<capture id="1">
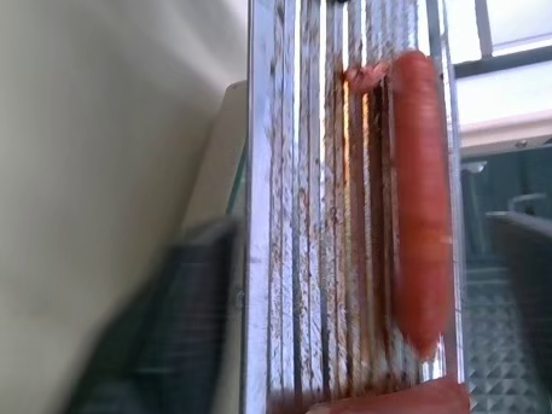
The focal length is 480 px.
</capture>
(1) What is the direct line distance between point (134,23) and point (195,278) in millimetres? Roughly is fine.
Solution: 183
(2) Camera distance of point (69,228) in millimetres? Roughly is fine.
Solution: 172
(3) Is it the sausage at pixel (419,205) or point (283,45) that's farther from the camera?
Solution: sausage at pixel (419,205)
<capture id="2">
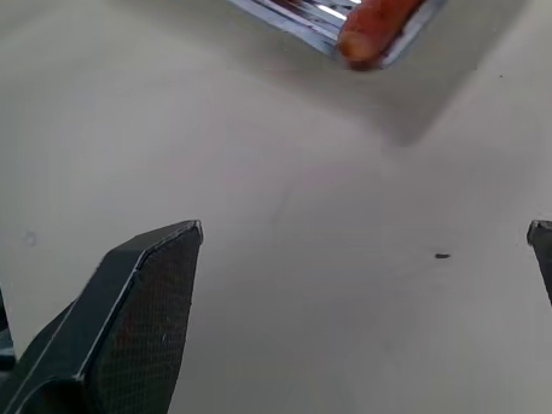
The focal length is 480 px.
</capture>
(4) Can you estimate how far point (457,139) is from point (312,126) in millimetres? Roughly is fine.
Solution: 68
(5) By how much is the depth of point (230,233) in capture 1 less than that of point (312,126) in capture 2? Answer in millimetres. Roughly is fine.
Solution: 130
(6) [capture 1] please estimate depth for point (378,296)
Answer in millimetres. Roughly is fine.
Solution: 166
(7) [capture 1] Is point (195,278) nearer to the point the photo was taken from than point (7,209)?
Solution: Yes
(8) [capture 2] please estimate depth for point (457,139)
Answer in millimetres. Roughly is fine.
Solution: 216
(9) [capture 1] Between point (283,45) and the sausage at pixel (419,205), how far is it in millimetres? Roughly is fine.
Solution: 73
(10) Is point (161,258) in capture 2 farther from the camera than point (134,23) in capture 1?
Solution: No
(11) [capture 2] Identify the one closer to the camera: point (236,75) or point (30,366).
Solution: point (30,366)
